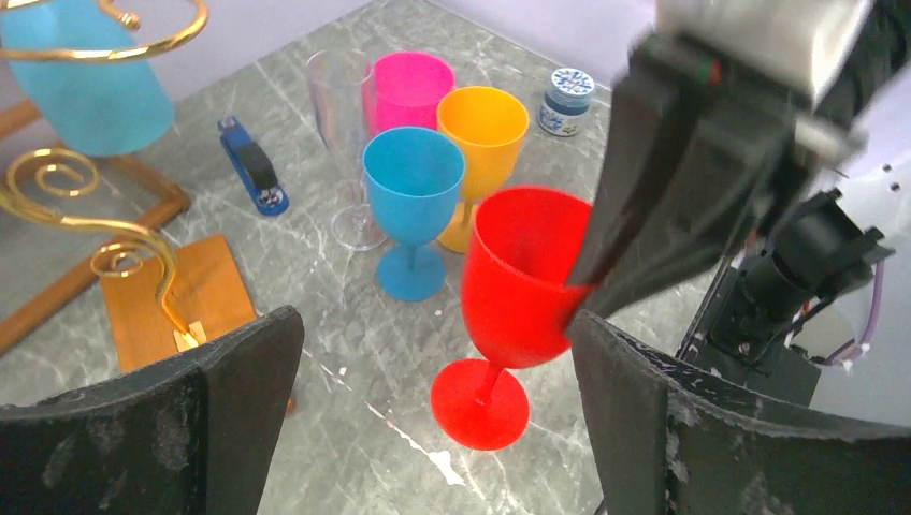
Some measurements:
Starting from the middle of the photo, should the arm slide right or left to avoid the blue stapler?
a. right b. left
a
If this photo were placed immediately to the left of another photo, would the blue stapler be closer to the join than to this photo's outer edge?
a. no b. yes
a
